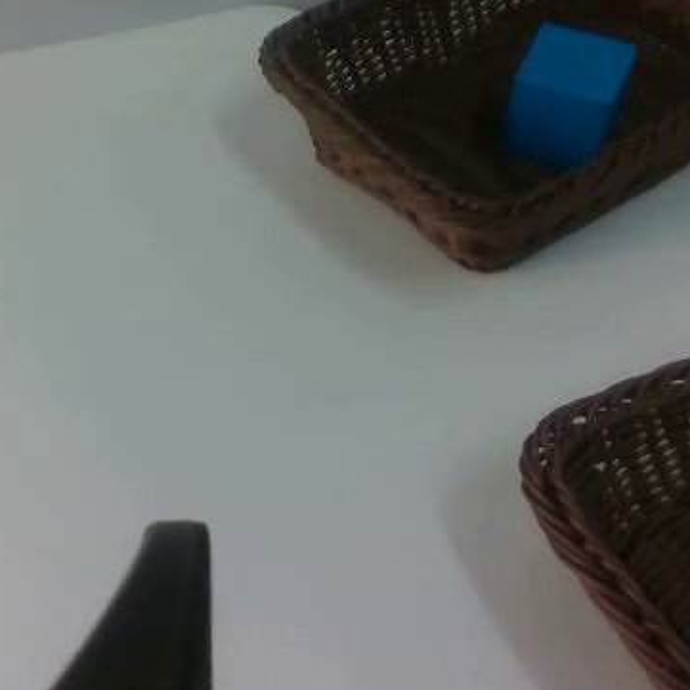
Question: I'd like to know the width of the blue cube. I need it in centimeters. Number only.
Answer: 5.2

